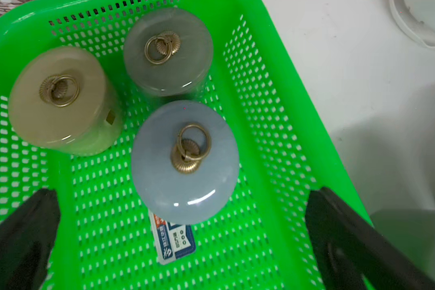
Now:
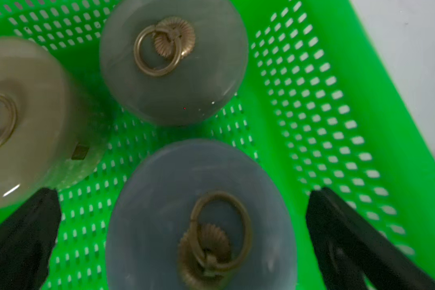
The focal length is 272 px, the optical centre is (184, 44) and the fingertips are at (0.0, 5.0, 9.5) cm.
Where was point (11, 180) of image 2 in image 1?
[77, 123]
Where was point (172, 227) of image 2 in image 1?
[168, 141]
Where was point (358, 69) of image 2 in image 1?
[275, 58]
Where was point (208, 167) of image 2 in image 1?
[187, 111]
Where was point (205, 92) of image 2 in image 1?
[187, 74]
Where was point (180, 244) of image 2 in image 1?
[173, 150]
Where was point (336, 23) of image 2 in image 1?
[264, 33]
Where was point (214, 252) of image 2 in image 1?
[191, 151]
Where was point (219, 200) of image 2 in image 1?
[193, 127]
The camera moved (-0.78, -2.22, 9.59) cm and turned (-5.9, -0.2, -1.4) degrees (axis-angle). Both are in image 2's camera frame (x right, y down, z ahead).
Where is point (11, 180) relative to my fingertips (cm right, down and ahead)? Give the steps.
Match in image 1: (77, 123)
Lens distortion: small
With the camera's turn undone = (77, 123) rotated by (5.9, 0.2, 1.4) degrees = (79, 91)
Shift in y = 91 - 180 = -89 px
Pixels from centre = 91 - 44 = 47 px
Depth = (focal length * move down - pixels from centre * move ahead) / shift = (272 * (-2.22) - 47 * 9.59) / (-89) = (-603.84 - 450.73) / (-89) = -1054.57 / (-89) = 11.8 cm
Right of the camera ≈ -7.5 cm
Down from the camera ≈ 5.6 cm
Offset = (right, down, depth) - fingertips = (-7.5, 5.6, 11.8) - (0.0, 5.0, 9.5) = (-7.5, 0.6, 2.3) cm
Between the fingers? no
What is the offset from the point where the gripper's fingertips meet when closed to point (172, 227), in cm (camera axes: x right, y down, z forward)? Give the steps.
Match in image 1: (168, 141)
Lens distortion: small
With the camera's turn undone = (168, 141) rotated by (5.9, 0.2, 1.4) degrees = (167, 110)
Shift in y = 110 - 227 = -117 px
Pixels from centre = 110 - 44 = 66 px
Depth = (focal length * move down - pixels from centre * move ahead) / shift = (272 * (-2.22) - 66 * 9.59) / (-117) = (-603.84 - 632.94) / (-117) = -1236.78 / (-117) = 10.6 cm
Right of the camera ≈ -0.5 cm
Down from the camera ≈ 6.7 cm
Offset = (right, down, depth) - fingertips = (-0.5, 6.7, 10.6) - (0.0, 5.0, 9.5) = (-0.5, 1.7, 1.1) cm
Between the fingers? no
